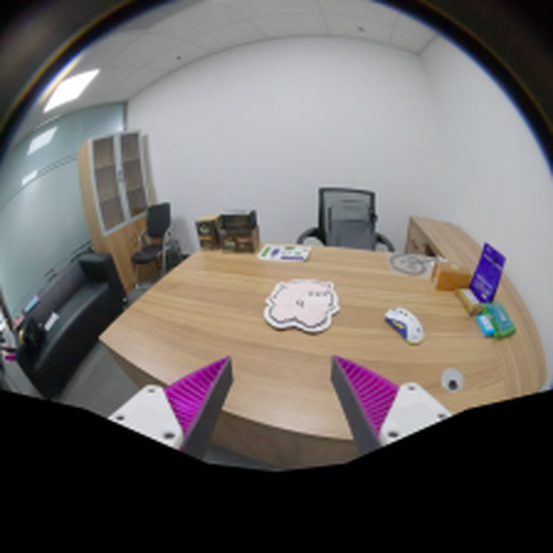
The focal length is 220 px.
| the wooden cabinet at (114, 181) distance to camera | 1.66 m. |
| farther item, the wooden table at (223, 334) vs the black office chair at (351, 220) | The black office chair. |
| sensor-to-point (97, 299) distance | 1.33 m. |
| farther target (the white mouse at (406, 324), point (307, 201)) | Point (307, 201). |
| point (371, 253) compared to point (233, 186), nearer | Point (371, 253). |
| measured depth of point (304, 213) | 1.97 m. |
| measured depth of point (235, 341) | 0.48 m. |
